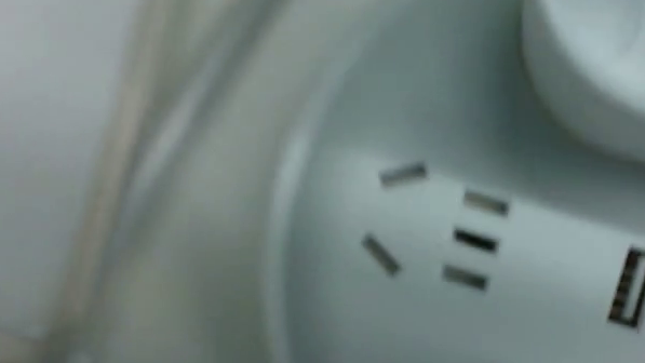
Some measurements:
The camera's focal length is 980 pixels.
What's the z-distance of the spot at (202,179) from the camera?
Approximately 19.8 centimetres.
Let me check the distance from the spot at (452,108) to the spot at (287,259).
My estimate is 4.0 centimetres.
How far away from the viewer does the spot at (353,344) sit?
Maybe 17.5 centimetres.
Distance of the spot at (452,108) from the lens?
I'd estimate 17.1 centimetres.
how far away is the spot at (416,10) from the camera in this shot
It's 17.6 centimetres away.
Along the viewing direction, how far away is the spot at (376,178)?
Estimated at 17.3 centimetres.
